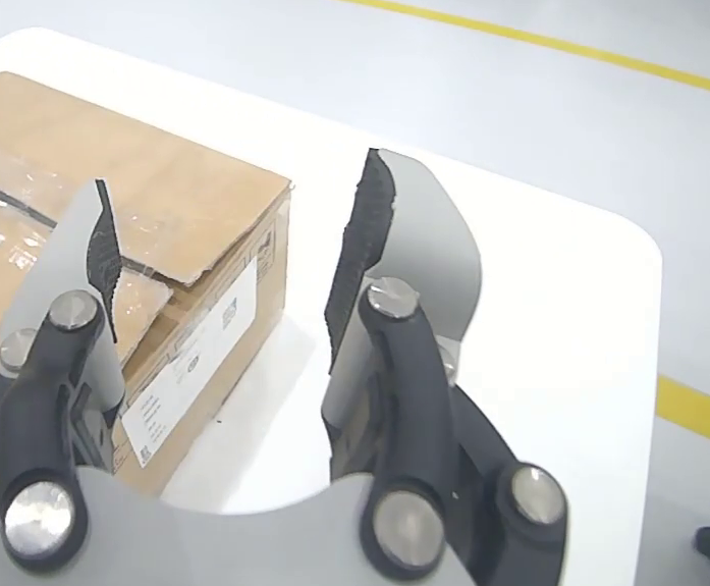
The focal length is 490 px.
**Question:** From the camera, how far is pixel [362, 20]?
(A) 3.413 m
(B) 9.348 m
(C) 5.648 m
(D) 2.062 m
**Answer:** D

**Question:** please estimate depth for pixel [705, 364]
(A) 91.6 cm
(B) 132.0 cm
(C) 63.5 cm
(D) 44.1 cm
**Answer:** B

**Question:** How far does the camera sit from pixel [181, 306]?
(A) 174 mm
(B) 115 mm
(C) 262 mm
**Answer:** C

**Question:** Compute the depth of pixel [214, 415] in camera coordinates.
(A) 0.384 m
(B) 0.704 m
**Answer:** A

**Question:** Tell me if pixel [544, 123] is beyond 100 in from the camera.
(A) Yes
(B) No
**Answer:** B

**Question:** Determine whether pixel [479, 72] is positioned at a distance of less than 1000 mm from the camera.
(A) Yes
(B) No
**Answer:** B

